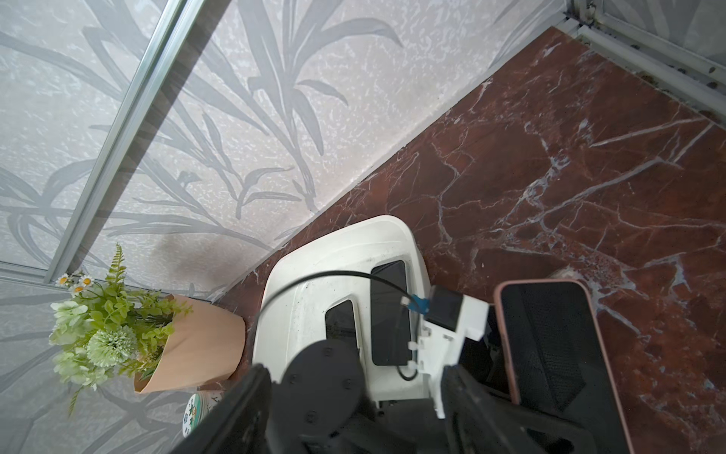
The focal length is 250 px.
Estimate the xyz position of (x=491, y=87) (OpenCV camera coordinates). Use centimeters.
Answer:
(23.2, -22.2, 43.1)

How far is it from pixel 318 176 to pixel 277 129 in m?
0.135

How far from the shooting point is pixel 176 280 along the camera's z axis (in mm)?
812

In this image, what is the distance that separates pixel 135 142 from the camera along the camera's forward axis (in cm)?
47.5

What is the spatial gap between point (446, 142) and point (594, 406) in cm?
37.3

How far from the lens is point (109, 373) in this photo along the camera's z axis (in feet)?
1.528

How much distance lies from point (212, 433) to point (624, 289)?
35.5cm

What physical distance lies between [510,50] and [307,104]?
14.75 inches

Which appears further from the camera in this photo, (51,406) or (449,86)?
(51,406)

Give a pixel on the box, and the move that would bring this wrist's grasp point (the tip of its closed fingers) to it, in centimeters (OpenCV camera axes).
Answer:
[338,243], offset (-2.9, -2.6, 36.7)

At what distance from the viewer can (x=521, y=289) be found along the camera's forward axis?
244 millimetres

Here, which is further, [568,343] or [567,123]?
[567,123]

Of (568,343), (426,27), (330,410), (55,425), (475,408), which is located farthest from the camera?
(55,425)

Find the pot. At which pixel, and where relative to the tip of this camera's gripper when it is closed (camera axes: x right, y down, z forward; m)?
[201,341], offset (-0.344, 0.186, 0.478)

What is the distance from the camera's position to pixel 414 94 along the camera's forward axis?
0.490m

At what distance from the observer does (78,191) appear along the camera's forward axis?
0.522 meters

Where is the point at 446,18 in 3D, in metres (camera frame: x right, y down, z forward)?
(0.148, -0.313, 0.407)

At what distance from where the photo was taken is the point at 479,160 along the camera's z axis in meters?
0.401

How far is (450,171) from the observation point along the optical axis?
1.411ft
